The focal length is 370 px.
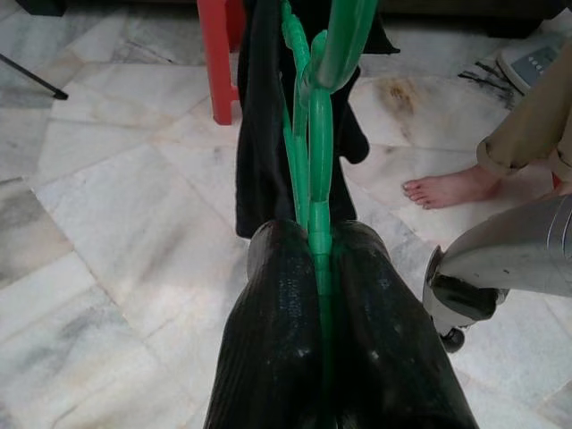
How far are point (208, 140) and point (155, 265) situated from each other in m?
0.38

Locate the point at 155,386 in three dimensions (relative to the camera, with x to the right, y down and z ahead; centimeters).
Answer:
(-28.6, 36.5, 76.5)

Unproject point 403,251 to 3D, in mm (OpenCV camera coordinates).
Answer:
(279, 93, 902)

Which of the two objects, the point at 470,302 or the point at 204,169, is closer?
the point at 470,302

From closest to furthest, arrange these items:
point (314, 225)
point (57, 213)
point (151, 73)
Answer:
1. point (314, 225)
2. point (57, 213)
3. point (151, 73)

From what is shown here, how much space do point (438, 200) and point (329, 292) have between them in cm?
95.2

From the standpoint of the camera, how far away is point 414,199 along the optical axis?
3.148ft

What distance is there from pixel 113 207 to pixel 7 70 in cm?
64.7

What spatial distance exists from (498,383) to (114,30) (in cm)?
149.2

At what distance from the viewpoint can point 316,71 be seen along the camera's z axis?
0.251 ft

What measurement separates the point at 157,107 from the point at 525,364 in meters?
1.15

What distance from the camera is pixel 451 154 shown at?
1.03 metres

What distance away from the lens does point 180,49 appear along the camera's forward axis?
1173 millimetres

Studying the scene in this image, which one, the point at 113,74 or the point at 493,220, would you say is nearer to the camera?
the point at 493,220

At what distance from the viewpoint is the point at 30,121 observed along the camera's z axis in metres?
1.05

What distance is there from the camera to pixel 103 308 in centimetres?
82.9

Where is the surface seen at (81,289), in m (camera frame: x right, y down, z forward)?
(-0.492, 0.176, 0.849)

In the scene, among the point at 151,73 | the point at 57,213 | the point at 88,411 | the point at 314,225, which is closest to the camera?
the point at 314,225

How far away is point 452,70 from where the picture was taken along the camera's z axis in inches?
46.12

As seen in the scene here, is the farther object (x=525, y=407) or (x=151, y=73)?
(x=151, y=73)

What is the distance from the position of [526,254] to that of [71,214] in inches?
38.67

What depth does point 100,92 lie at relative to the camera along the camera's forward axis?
109.6cm

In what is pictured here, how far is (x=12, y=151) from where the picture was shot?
1012mm
